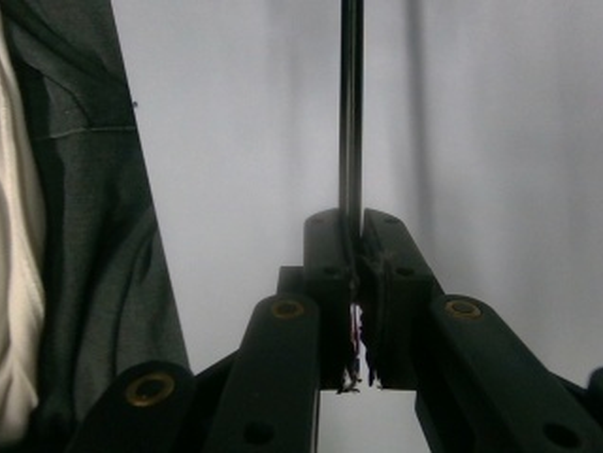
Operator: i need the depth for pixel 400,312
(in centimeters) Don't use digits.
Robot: eight centimetres
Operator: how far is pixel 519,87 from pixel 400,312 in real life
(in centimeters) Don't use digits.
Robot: thirteen centimetres
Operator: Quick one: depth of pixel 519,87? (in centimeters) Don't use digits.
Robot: sixteen centimetres
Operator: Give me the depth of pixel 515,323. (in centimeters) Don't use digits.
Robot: seventeen centimetres
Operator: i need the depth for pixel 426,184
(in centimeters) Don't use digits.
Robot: seventeen centimetres
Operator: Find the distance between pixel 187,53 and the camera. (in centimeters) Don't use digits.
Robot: eighteen centimetres
